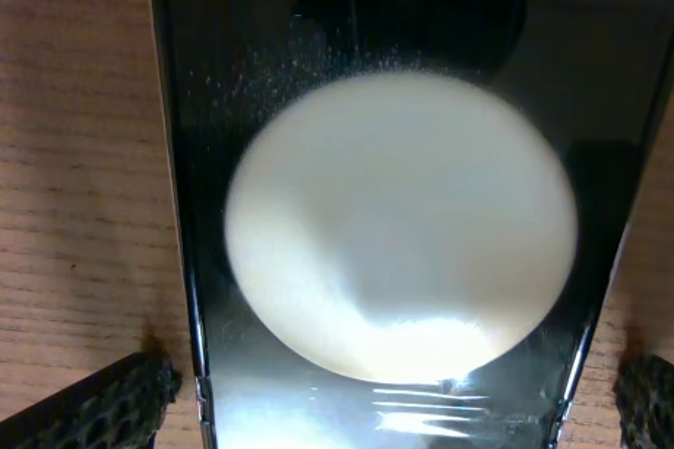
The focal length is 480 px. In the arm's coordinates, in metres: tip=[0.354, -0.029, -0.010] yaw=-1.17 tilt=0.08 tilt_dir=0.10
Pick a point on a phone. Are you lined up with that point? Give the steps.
Phone: at (556, 25)
Spot straight below the gripper: (390, 381)
Offset right in the picture ≈ 0.022 m
Offset up in the picture ≈ 0.067 m
Picture right, in the arm's axes = (cos(yaw), sin(yaw)) = (cos(-1.17), sin(-1.17)) = (0.390, -0.921)
Picture up, in the arm's axes = (-sin(yaw), cos(yaw)) = (0.921, 0.390)
Move = offset right × picture right + offset up × picture up = 0.022 × (0.390, -0.921) + 0.067 × (0.921, 0.390) = (0.070, 0.006) m
Target = tip + move = (0.354, -0.029) + (0.070, 0.006) = (0.424, -0.023) m
Distance to move = √(0.070² + 0.006²) = 0.070 m
Lined up (within 0.02 m)? 0.070 ≥ 0.02, so no
